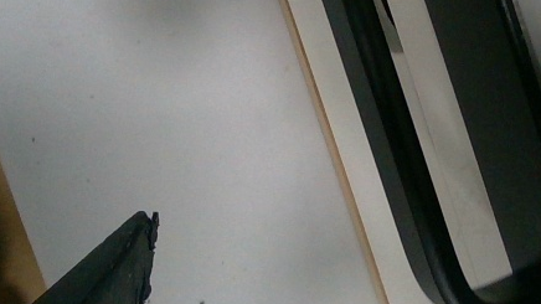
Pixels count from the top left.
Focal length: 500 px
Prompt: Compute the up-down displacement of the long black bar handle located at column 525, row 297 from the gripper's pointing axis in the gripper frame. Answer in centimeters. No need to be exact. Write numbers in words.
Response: Two centimetres down

